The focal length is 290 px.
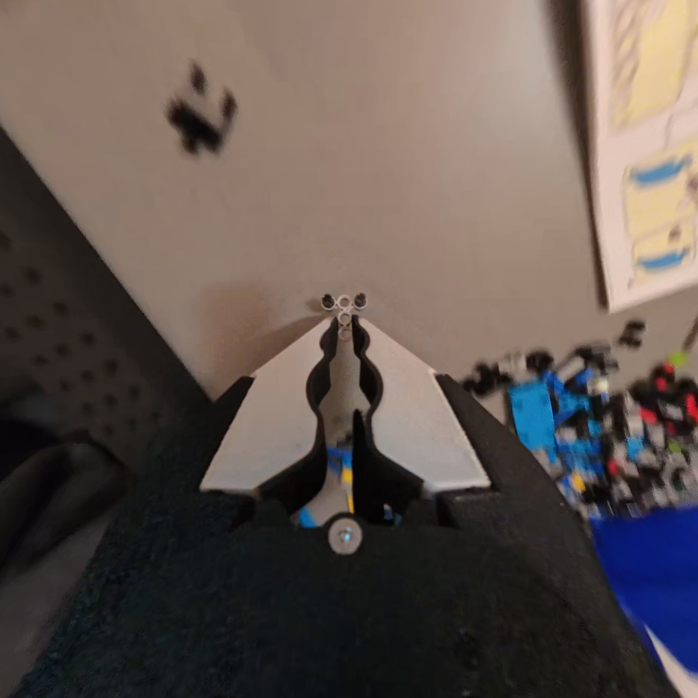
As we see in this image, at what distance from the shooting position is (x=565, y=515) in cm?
5.8

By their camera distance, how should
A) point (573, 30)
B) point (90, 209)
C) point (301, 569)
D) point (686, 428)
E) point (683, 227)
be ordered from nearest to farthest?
point (301, 569) → point (573, 30) → point (683, 227) → point (90, 209) → point (686, 428)

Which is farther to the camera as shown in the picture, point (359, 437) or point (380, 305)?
point (359, 437)

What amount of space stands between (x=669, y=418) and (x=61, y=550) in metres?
0.428

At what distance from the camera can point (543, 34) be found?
12.0 cm

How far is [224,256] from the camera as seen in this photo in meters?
0.173

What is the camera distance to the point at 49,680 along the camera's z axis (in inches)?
1.57

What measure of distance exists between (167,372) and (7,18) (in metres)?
0.180

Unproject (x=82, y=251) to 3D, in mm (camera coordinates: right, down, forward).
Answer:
(-155, -57, 170)

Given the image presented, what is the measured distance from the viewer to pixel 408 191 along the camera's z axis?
0.493 ft

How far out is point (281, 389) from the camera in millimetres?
90

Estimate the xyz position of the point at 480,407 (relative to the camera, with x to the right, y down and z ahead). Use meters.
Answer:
(0.037, 0.017, 0.083)

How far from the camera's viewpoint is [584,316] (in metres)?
0.173

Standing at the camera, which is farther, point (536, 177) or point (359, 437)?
point (359, 437)

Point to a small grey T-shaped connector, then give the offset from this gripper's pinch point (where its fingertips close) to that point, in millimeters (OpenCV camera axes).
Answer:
[343, 306], offset (-2, -6, -5)

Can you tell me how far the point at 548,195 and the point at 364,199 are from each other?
0.301 feet

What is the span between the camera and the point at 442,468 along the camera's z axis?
67mm

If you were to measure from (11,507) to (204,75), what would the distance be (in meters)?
0.292
